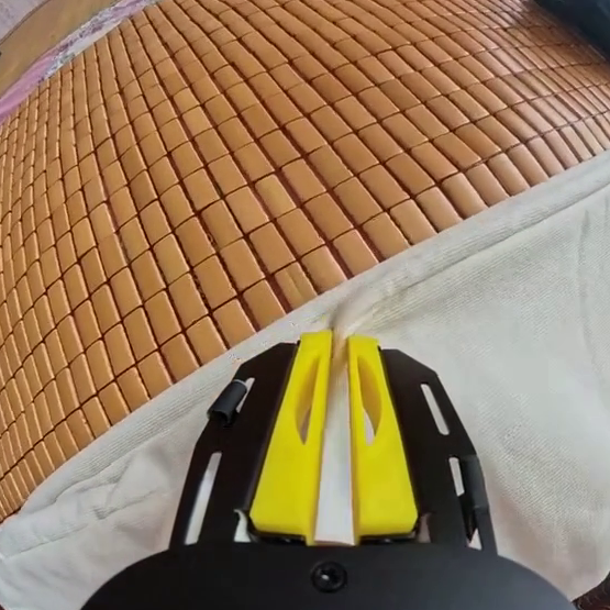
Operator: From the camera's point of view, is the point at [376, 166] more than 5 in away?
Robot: Yes.
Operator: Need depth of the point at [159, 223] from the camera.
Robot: 9.1 in or so.
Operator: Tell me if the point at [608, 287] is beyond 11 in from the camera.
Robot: No.
